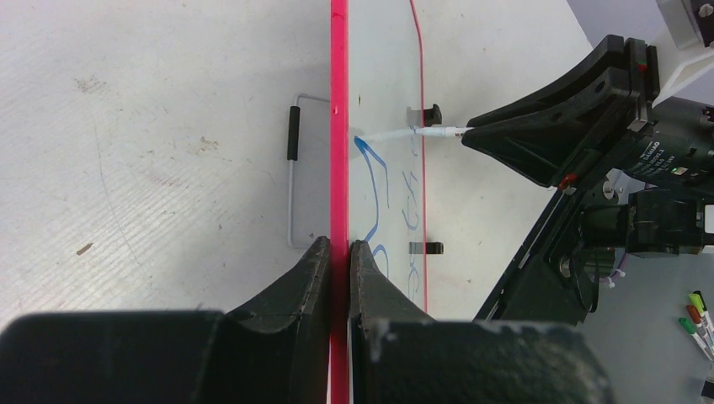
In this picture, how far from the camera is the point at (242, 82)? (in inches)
It's 13.3 inches away.
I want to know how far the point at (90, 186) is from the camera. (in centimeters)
28.0 centimeters or so.
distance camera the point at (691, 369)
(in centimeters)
Roughly 67.8 centimeters from the viewpoint.
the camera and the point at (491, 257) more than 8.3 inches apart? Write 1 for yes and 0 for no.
1
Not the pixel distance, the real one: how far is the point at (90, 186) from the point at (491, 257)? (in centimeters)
~43.1 centimeters
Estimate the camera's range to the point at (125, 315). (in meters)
Roughly 0.034 meters from the viewpoint.
